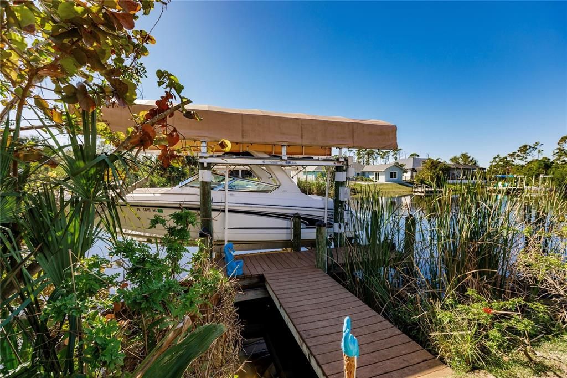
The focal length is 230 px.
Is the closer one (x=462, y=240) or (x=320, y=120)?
(x=462, y=240)

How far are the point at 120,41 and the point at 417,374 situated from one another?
3.18m

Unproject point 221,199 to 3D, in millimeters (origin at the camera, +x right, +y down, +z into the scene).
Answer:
(-1283, 224, 4848)

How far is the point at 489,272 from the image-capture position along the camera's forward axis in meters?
2.96

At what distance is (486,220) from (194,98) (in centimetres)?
367

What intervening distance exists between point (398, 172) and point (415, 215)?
41.4 meters

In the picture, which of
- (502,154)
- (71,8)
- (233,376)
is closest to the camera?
(71,8)

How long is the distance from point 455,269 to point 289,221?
3.07 m

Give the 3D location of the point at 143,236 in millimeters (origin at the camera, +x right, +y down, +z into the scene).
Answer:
(-2964, 1000, 4926)

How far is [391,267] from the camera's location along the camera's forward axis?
363cm

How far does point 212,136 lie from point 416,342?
12.0ft

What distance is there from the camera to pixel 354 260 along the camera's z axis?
3.84m

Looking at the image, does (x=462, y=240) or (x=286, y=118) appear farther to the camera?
(x=286, y=118)

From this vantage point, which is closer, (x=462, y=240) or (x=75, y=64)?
(x=75, y=64)

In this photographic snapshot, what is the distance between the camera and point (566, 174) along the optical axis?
363 centimetres

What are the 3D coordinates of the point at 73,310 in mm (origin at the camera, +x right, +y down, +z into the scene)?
(-886, 512, 986)

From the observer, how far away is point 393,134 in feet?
14.3

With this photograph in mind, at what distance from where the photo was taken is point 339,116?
486cm

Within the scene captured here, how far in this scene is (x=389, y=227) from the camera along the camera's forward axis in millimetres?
3693

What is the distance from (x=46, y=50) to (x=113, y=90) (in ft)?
2.19

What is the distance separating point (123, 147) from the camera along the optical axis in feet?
4.63

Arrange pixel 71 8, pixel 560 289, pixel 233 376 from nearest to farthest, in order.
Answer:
1. pixel 71 8
2. pixel 233 376
3. pixel 560 289

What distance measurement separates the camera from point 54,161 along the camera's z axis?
1099 mm
